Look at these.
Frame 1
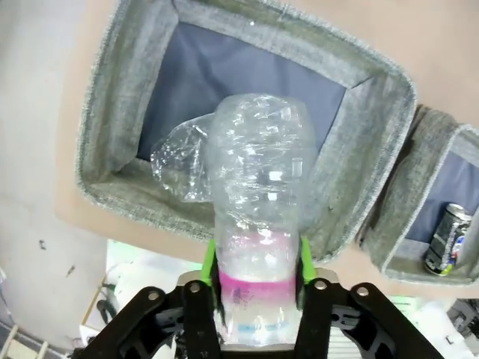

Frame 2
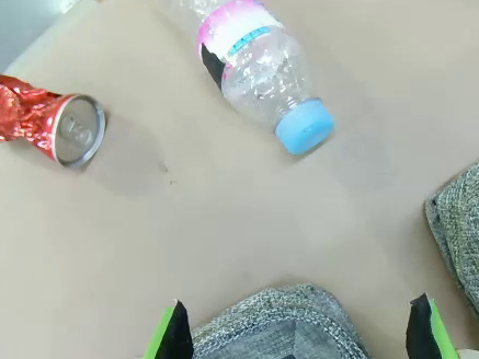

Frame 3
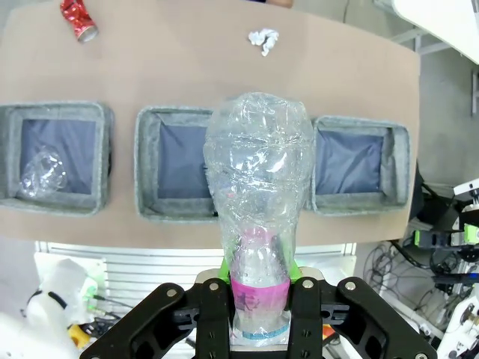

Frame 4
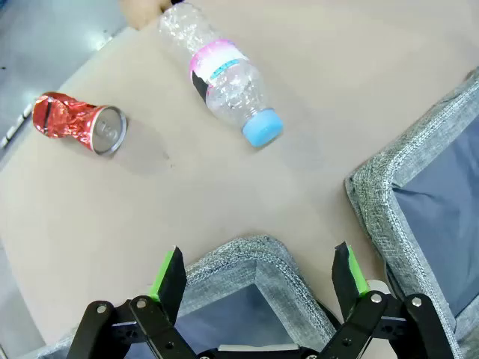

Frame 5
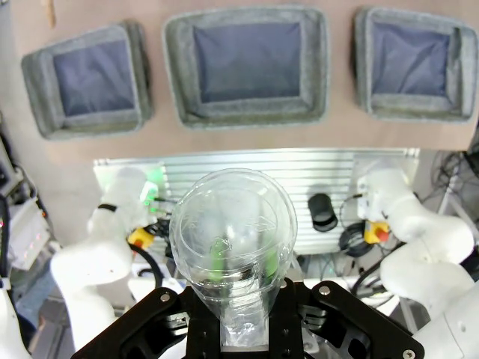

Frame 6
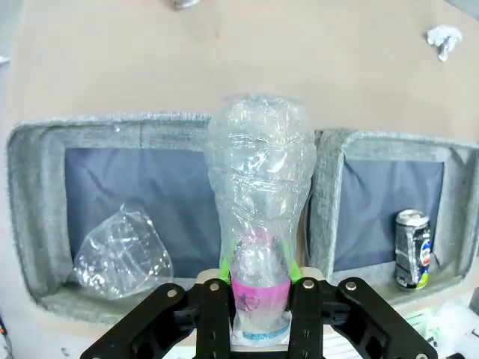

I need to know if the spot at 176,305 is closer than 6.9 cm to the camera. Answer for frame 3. no
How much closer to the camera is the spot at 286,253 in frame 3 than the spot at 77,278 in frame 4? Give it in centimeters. 15.4 cm
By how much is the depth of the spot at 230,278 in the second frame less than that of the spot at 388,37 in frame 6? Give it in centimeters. 8.2 cm
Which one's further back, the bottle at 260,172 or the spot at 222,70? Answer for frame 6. the spot at 222,70
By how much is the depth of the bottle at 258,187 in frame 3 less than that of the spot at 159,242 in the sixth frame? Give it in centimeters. 21.7 cm
